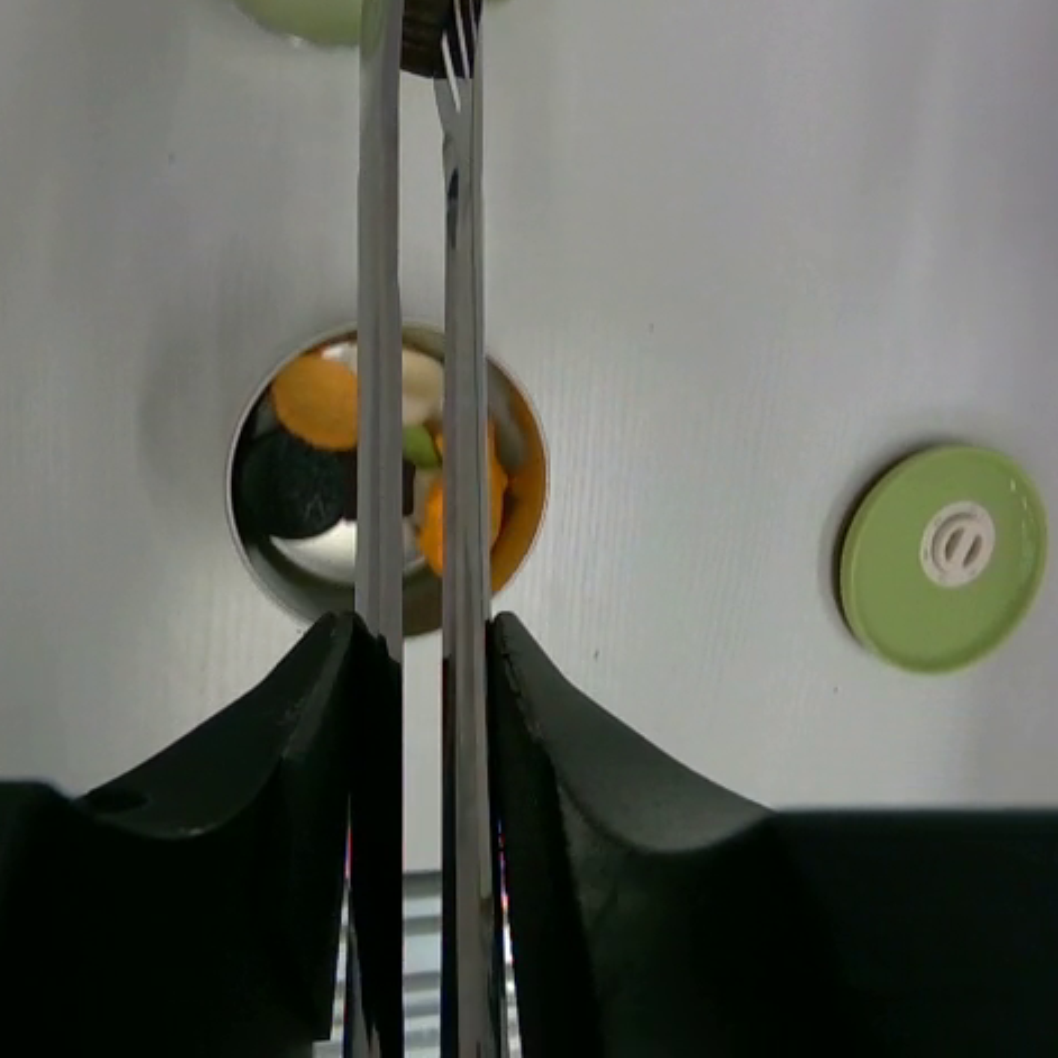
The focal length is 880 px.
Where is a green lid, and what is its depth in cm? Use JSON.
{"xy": [944, 551], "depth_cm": 43.1}
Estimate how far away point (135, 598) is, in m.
0.356
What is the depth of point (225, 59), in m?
0.327
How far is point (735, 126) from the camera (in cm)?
37.7
